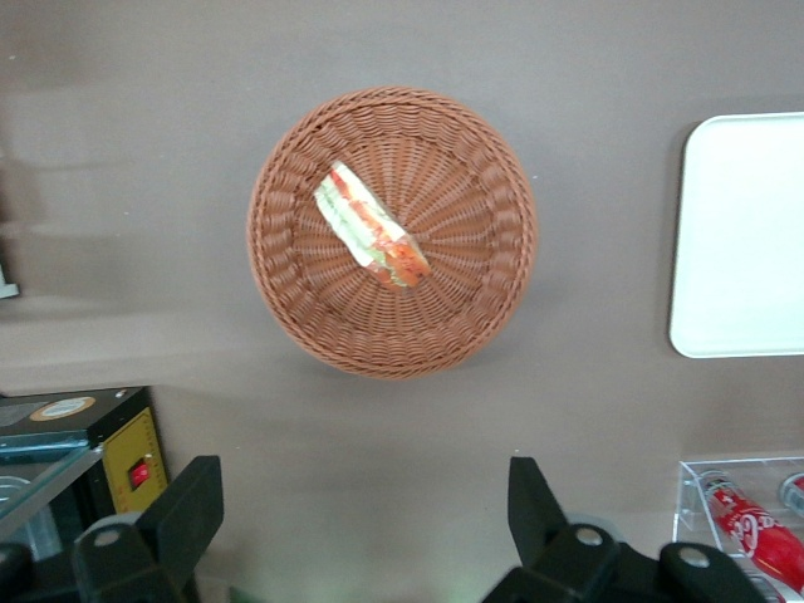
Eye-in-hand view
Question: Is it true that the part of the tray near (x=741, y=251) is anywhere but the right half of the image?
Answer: no

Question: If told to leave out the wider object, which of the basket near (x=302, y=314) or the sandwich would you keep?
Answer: the sandwich

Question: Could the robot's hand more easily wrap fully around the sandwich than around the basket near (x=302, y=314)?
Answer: yes

